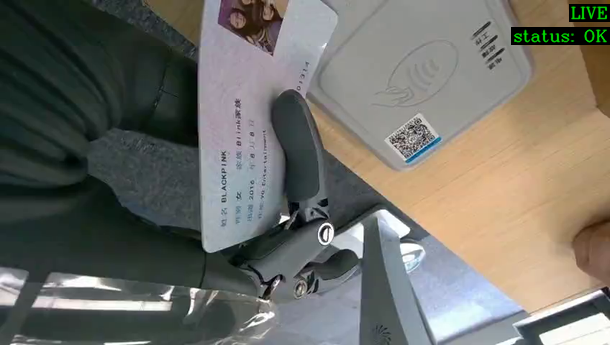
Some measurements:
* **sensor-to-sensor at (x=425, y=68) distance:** 138 mm
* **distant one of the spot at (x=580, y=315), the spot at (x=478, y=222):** the spot at (x=580, y=315)
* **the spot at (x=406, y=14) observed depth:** 122 mm
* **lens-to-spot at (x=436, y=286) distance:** 2057 mm
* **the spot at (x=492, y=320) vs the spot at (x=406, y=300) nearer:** the spot at (x=406, y=300)
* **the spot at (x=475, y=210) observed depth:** 268 mm
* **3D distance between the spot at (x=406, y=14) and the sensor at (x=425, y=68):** 26 mm
